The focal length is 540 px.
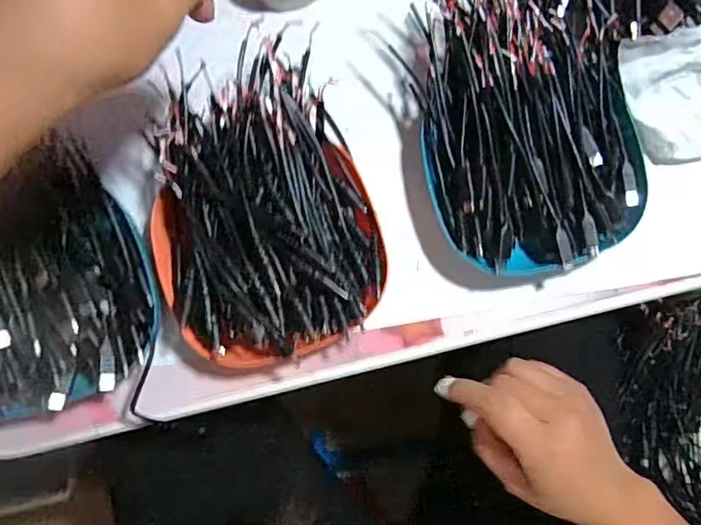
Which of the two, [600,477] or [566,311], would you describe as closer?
[600,477]

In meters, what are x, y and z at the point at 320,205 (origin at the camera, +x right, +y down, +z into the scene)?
(-0.015, -0.035, 0.347)

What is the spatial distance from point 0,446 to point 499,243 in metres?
0.346

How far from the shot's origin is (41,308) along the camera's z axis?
1.181 feet

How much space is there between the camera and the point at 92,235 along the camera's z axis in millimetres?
365

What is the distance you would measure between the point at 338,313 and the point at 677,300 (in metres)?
0.446

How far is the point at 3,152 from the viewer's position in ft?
0.706

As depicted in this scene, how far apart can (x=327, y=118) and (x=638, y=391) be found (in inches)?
18.28

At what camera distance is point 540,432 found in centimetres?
30.3

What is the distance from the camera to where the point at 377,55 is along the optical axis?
15.54 inches

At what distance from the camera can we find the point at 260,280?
1.086ft

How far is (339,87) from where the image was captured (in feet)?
1.285

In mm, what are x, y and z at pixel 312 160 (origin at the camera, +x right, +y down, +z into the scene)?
(-20, -63, 346)

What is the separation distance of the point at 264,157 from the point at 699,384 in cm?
55.7

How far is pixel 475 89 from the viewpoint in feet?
1.078

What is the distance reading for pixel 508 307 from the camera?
0.355 metres

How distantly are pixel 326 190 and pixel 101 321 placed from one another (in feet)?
0.514

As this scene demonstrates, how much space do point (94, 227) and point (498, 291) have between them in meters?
0.258

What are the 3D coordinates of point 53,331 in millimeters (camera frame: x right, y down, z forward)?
(-171, 42, 358)

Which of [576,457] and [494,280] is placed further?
[494,280]

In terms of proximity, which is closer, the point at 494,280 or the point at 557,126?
the point at 557,126
